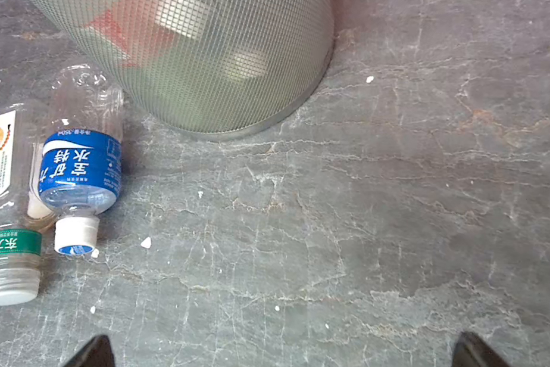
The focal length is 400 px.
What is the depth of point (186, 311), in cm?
31.5
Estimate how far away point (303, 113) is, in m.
0.371
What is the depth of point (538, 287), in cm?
27.3
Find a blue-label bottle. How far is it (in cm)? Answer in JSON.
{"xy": [80, 159], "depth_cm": 32.9}
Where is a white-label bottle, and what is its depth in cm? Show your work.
Position in the image: (3, 179)
Endpoints: (5, 107), (18, 302)
Apparent size = √((18 − 5)² + (302 − 107)²) = 195 px
Actual size ≈ 16.1 cm
Distance from the camera = focal length × actual size / apparent size = 400 × 16.1 / 195 = 33.0 cm
